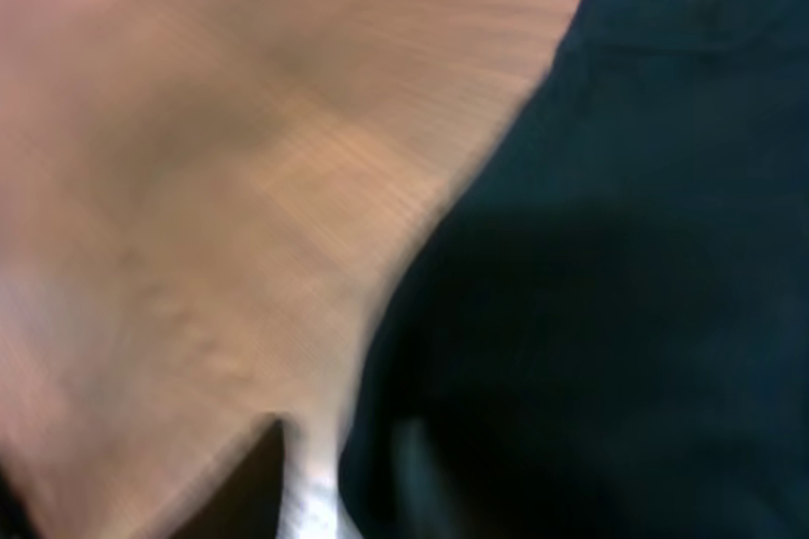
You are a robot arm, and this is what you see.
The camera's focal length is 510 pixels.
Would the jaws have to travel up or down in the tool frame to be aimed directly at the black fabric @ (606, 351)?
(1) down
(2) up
1
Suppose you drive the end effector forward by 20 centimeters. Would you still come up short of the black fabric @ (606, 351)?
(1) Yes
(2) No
2
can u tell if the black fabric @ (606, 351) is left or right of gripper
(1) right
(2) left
1
